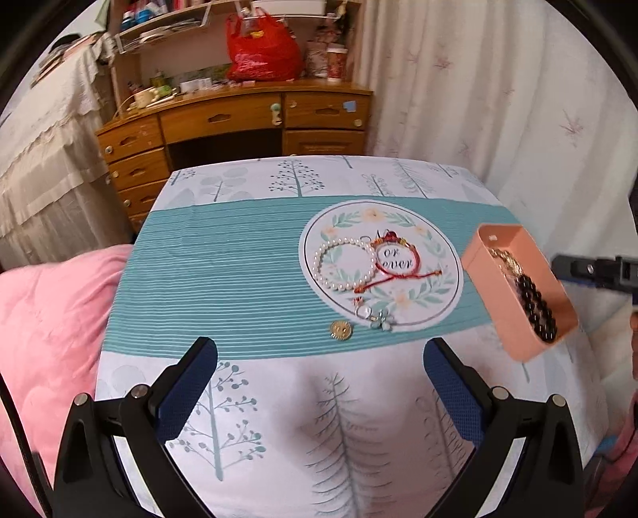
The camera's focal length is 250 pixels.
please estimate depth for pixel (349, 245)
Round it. 11 inches.
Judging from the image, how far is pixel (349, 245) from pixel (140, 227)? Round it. I get 47 inches.
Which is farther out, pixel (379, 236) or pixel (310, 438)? Looks like pixel (379, 236).
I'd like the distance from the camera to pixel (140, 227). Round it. It's about 39 inches away.
